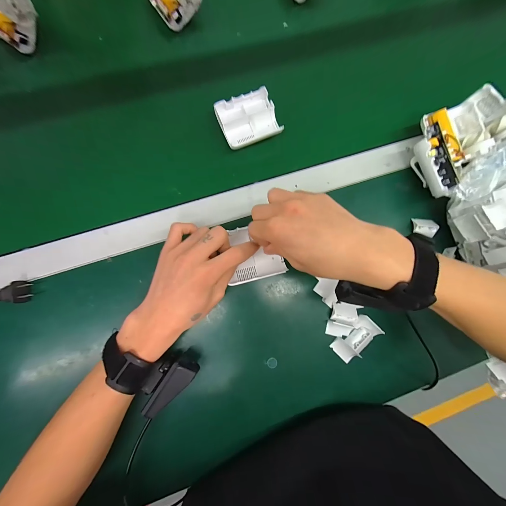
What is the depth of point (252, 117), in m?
0.314
